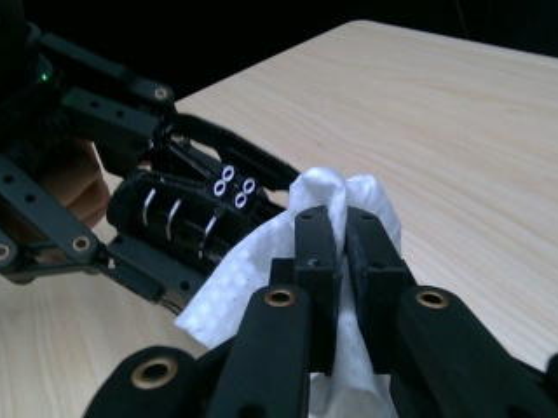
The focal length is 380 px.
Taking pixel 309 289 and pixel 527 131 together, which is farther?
pixel 527 131

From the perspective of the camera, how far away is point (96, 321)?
0.844ft

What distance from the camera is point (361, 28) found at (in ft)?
1.784

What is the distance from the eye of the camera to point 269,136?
379mm

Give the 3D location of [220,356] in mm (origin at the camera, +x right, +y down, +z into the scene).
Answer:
(-10, 25, 65)

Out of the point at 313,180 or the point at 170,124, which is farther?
the point at 170,124

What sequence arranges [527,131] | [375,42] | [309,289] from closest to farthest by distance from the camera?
1. [309,289]
2. [527,131]
3. [375,42]

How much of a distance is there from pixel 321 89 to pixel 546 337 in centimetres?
32.7

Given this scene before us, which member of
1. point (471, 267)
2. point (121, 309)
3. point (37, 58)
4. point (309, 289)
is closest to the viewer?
point (309, 289)

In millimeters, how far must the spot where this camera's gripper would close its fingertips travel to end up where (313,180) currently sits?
16

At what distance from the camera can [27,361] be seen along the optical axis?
9.69 inches

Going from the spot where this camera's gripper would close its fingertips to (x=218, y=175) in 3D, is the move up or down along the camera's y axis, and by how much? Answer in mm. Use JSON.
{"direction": "up", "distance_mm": 19}

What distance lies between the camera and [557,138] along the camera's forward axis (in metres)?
0.286

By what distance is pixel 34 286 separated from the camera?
29.5 centimetres

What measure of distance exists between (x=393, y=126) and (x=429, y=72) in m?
0.111

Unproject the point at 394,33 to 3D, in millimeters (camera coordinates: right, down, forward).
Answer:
(157, -238, 505)

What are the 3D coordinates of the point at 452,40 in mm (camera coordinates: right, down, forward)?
(213, -207, 453)

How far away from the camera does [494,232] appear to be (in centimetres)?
23.6

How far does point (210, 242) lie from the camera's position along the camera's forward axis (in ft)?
0.436

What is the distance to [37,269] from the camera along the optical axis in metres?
0.126

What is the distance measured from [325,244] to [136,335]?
20.2 cm

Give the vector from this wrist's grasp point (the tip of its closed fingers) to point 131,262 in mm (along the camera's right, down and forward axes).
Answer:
(-63, 11, 17)

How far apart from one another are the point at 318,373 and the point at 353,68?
1.418 ft

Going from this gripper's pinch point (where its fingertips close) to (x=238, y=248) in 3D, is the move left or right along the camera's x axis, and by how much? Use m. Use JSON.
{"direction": "left", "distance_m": 0.025}

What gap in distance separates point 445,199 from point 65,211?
23.5 cm

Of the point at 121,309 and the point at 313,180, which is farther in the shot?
the point at 121,309
